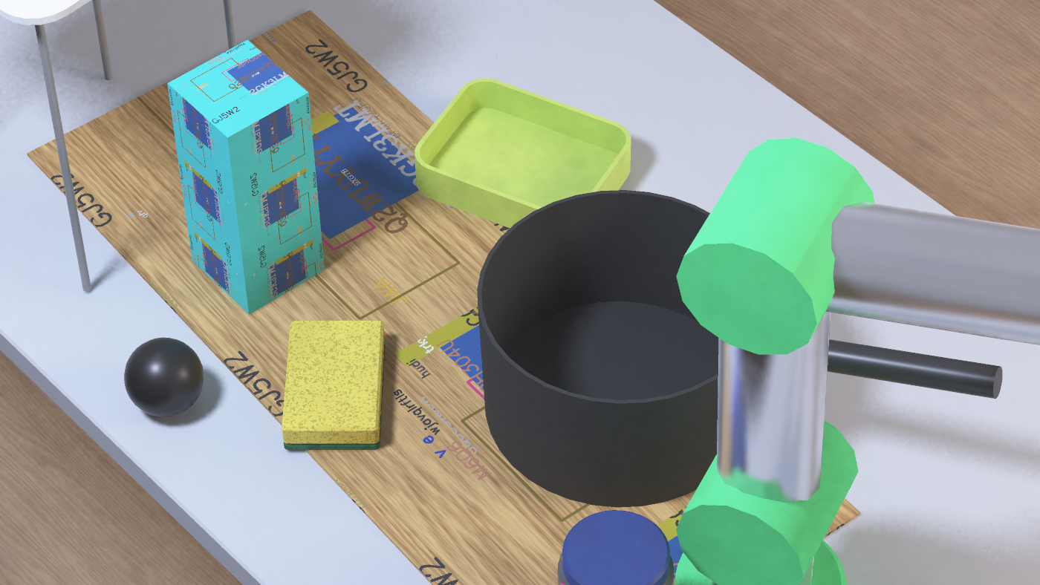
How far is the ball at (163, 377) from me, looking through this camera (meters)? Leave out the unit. 2.00
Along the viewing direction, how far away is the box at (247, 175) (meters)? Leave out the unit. 2.01
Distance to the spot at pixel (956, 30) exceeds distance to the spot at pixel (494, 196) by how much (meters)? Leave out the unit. 1.10
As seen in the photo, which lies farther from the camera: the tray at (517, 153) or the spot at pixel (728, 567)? tray at (517, 153)
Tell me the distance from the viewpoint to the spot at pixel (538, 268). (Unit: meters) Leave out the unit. 2.05
